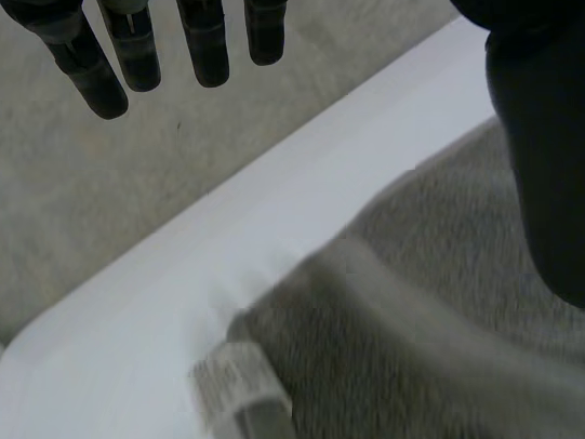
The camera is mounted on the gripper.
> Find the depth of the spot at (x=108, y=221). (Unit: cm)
Maybe 56.6 cm.
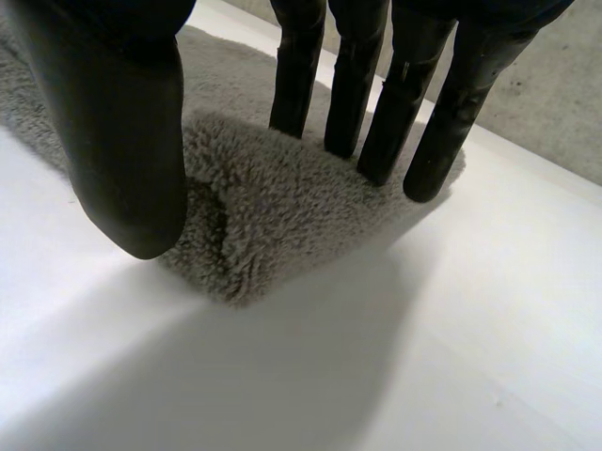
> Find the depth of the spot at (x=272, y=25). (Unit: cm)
Maybe 70.9 cm.
